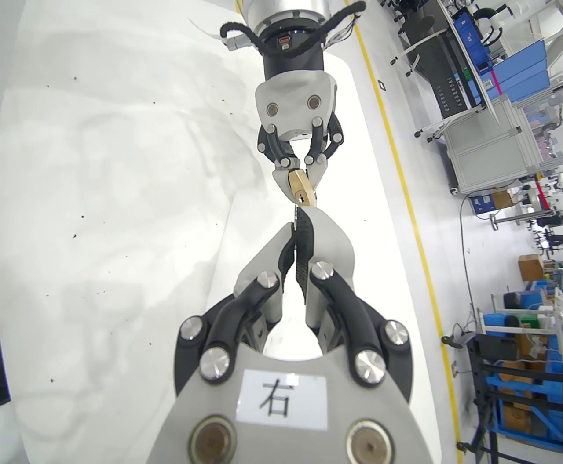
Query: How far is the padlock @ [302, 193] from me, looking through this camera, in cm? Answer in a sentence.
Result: From where the picture was taken, the padlock @ [302, 193] is about 19.8 cm away.
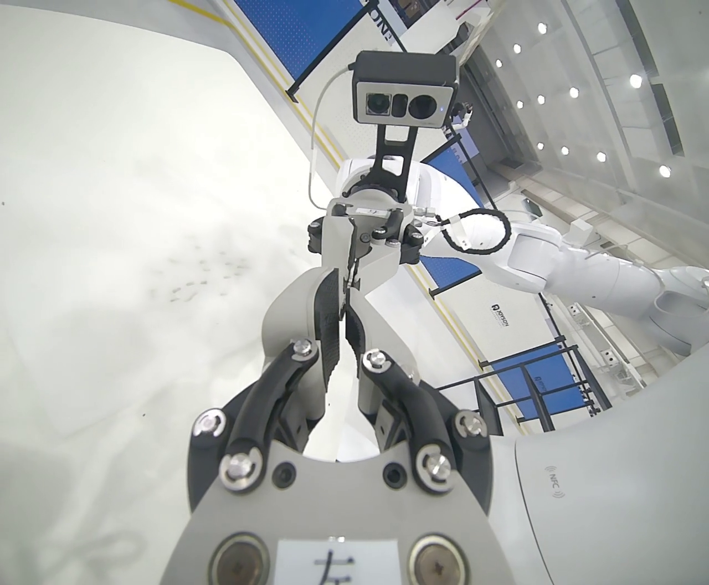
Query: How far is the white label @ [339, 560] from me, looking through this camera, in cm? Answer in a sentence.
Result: From where the picture was taken, the white label @ [339, 560] is about 4.8 cm away.
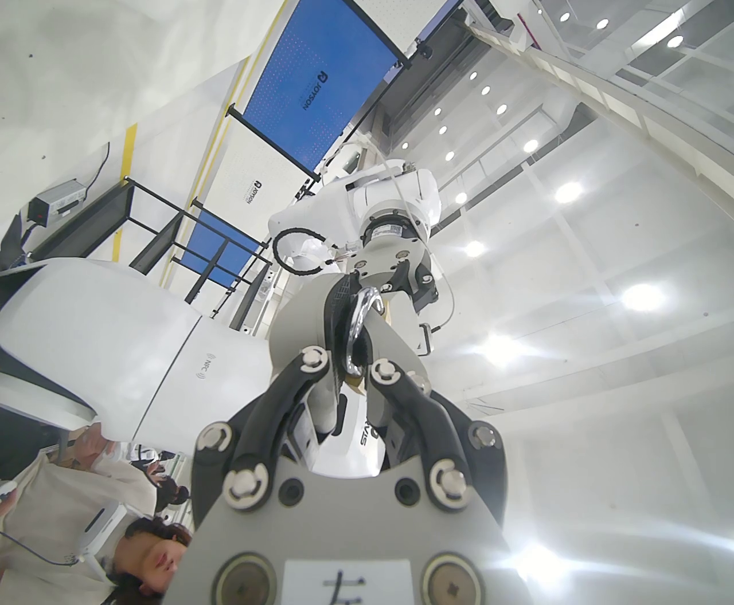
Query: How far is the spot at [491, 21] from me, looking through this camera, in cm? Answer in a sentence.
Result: From where the picture was taken, the spot at [491, 21] is about 906.4 cm away.
